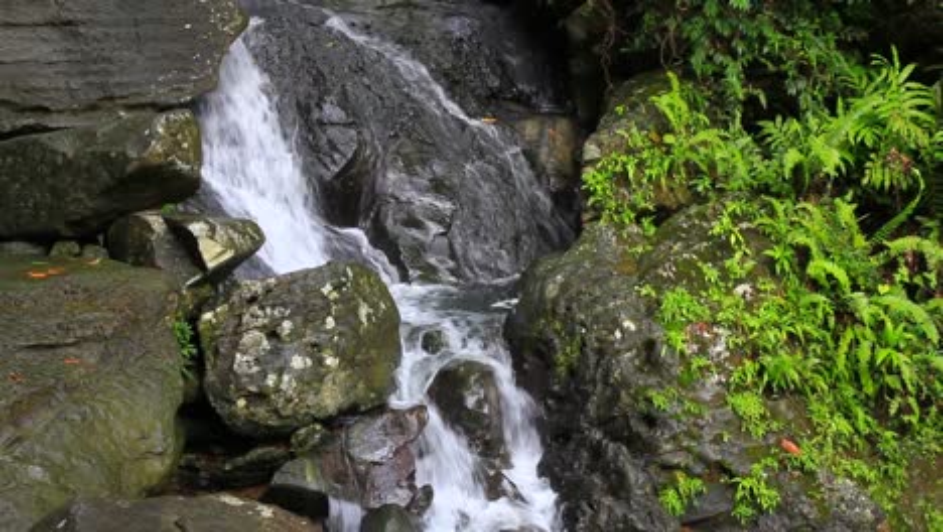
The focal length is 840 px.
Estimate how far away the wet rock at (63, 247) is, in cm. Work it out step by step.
Edges: (49, 250), (81, 249)
Real span ≈ 26.4 cm
Span in pixels = sqrt((81 - 49)^2 + (250 - 249)^2) = 32 px
Depth = focal length * real span / span in pixels = 840 * 26.4 / 32 = 693.0 cm
